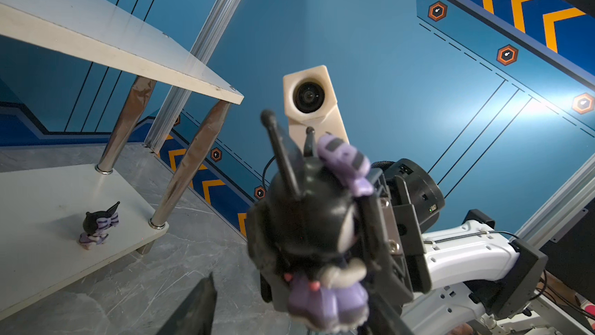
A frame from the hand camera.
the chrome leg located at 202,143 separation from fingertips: 34.9 cm
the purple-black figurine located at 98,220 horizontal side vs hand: left
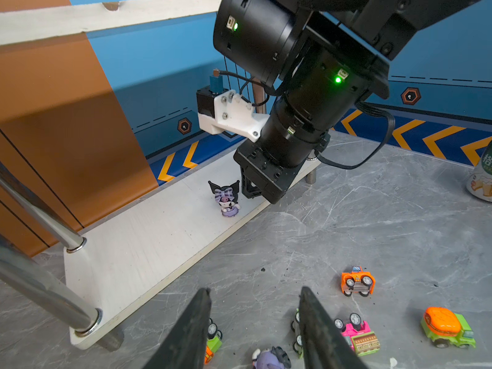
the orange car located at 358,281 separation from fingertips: 26.2 cm
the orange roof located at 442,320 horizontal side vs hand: right
